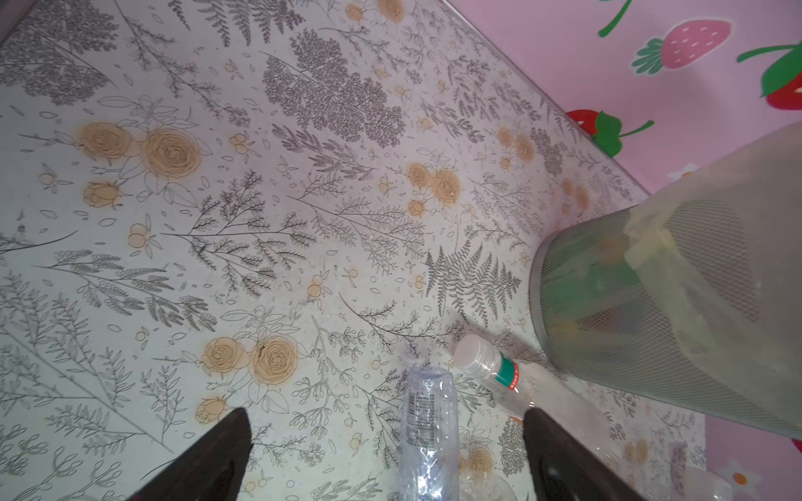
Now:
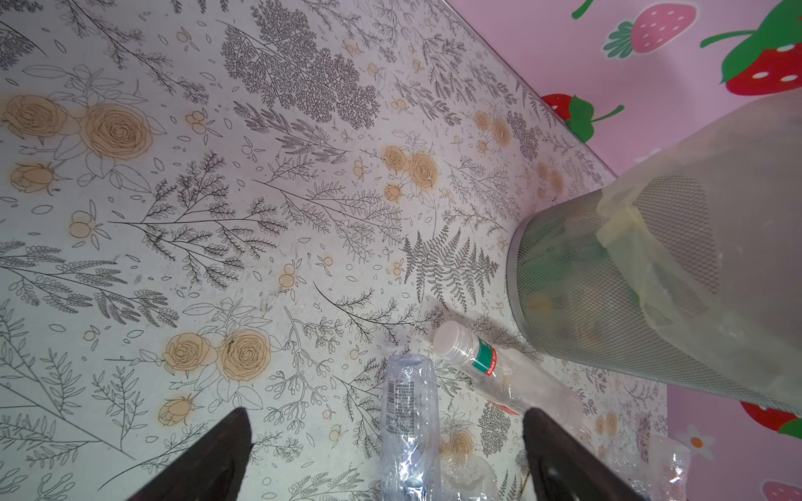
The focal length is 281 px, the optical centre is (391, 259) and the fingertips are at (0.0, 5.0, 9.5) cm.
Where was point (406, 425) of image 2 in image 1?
[426, 438]
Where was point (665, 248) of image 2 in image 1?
[699, 273]
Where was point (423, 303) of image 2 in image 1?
[444, 317]
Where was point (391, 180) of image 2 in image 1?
[414, 196]
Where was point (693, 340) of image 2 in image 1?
[731, 370]
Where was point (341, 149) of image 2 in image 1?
[368, 166]
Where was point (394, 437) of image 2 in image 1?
[413, 449]
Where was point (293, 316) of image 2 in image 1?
[319, 325]
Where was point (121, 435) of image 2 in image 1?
[163, 429]
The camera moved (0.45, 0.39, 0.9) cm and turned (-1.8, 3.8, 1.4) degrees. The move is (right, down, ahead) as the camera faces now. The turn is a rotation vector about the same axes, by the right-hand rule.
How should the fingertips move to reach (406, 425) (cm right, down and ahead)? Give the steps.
In image 1: (426, 438)
Lens distortion: small
Without the rotation = (426, 438) rotated by (1.8, -3.8, -1.4) degrees = (411, 424)
Shift in x = 411 - 406 = 5 px, too small to triangulate
Estimated depth ≈ 24.1 cm
Right of the camera ≈ 1.3 cm
Down from the camera ≈ 13.3 cm
From the fingertips = (right, down, depth) - fingertips = (1.3, 13.3, 24.1) - (0.0, 5.0, 9.5) = (1.3, 8.3, 14.6) cm
Would closing now pinch that exact spot? no
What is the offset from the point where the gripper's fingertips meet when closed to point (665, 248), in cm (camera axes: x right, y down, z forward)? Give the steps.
In image 1: (699, 273)
Lens distortion: small
Without the rotation = (699, 273) rotated by (1.8, -3.8, -1.4) degrees = (661, 257)
Shift in y = 257 - 248 = 9 px, too small to triangulate
Estimated depth ≈ 22.9 cm
Right of the camera = (x - centre x) × depth / focal length = (665 - 391) × 22.9 / 281 = 22.3 cm
Down from the camera = (y - centre y) × depth / focal length = (248 - 259) × 22.9 / 281 = -0.9 cm
From the fingertips = (right, down, depth) - fingertips = (22.3, -0.9, 22.9) - (0.0, 5.0, 9.5) = (22.3, -5.9, 13.4) cm
Would closing now pinch that exact spot? no
